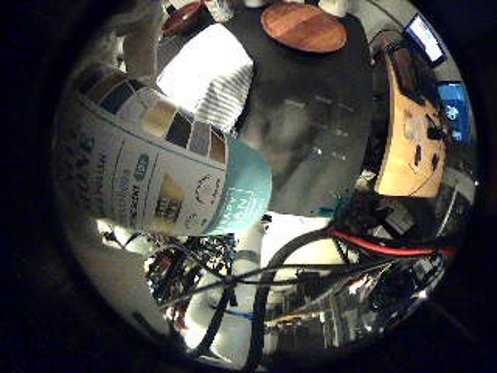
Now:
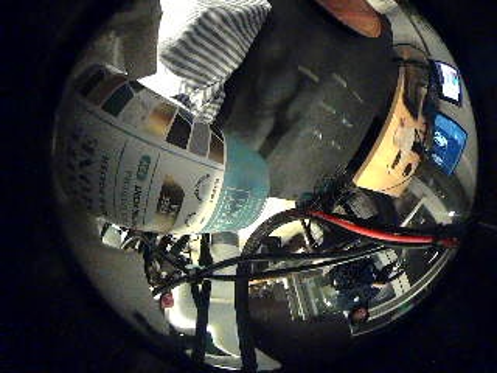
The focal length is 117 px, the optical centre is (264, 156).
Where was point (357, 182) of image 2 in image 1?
[381, 191]
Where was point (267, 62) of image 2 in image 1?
[262, 105]
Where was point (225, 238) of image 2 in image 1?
[247, 256]
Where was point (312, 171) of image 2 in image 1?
[322, 185]
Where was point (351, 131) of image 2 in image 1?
[350, 139]
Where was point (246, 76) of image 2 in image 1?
[249, 118]
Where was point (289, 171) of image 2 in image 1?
[299, 187]
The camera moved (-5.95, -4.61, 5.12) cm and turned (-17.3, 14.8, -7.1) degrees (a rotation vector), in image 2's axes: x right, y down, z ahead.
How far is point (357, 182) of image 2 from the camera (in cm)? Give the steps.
Same point in image 1: (381, 191)
Lens distortion: too large to triangulate
Depth by eye: about 40.2 cm
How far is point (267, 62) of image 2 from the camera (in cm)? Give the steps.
Same point in image 1: (262, 105)
Lens distortion: too large to triangulate
Depth by eye: about 18.4 cm
